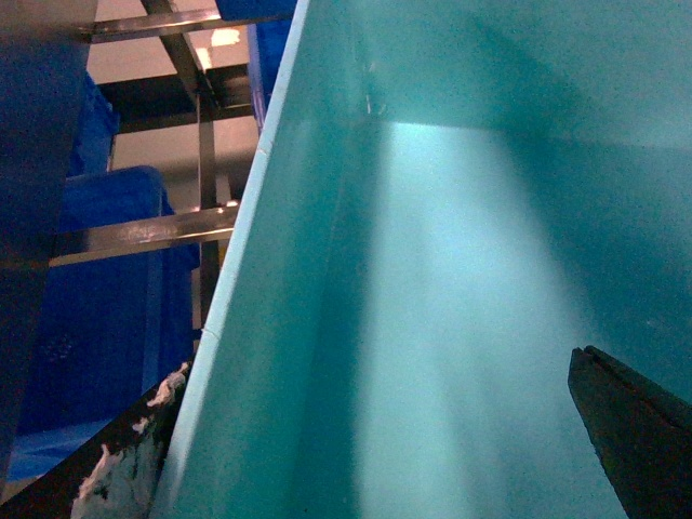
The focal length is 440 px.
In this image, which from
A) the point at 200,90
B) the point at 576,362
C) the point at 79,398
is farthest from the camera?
the point at 200,90

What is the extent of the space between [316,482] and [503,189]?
0.576 ft

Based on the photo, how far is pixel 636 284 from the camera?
21.6cm

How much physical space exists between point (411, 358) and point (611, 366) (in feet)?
0.36

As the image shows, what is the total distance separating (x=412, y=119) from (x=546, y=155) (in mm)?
80

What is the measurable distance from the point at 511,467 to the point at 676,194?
0.628 ft

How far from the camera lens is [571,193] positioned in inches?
9.52

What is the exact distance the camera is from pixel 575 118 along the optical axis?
244 millimetres

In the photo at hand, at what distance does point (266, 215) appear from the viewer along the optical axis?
10.2 cm

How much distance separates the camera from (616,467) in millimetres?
87

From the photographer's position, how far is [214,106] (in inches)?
33.73

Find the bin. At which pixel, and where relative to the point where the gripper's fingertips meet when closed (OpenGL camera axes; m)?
(434, 269), offset (0.029, 0.022, -0.111)

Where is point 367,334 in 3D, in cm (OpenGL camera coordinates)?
(0.5, -2.9, -19.6)

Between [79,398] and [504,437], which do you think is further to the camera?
[79,398]

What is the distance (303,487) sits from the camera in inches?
6.97

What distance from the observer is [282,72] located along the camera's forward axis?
0.12m

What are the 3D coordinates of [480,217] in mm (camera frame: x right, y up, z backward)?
(66, 27, -230)
